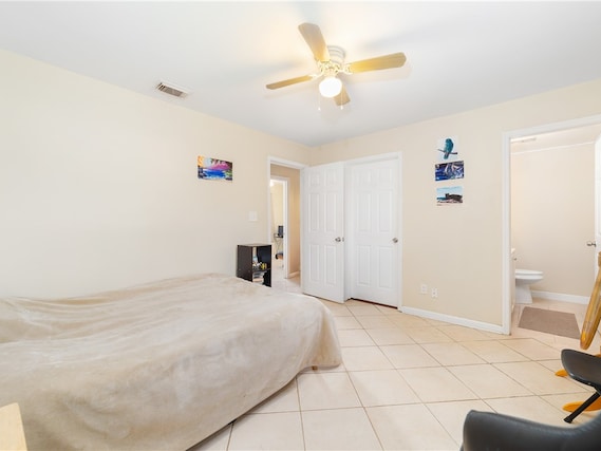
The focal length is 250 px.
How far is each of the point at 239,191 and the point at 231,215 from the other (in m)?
0.34

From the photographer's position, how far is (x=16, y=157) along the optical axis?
192 centimetres

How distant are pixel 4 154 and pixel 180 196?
125 cm

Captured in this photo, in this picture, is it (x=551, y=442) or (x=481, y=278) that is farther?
(x=481, y=278)

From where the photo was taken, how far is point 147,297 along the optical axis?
6.92 feet

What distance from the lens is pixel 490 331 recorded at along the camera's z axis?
2753mm

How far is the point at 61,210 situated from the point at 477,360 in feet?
12.3

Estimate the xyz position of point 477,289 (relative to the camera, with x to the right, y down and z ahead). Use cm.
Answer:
(202, 73, 285)

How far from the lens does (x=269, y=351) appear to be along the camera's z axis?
163 cm

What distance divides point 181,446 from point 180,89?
2.70 m

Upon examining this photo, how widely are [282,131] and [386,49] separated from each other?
193 centimetres

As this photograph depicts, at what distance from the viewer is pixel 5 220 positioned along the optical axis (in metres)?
1.88

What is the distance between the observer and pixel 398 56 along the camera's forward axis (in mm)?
1542

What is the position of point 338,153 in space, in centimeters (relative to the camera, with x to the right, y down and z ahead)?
(61, -115, 405)

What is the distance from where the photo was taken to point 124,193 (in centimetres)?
241

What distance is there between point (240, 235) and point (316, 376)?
76.5 inches

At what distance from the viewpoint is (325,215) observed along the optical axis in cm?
401

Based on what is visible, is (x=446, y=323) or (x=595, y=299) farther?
(x=446, y=323)

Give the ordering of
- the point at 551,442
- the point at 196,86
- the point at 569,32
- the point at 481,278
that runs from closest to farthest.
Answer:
the point at 551,442 → the point at 569,32 → the point at 196,86 → the point at 481,278

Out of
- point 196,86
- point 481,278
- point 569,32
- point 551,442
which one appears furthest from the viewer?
point 481,278

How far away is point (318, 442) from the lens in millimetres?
1405

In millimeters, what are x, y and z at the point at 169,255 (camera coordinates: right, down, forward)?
(-1386, 312, 2705)

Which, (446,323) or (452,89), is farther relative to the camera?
(446,323)
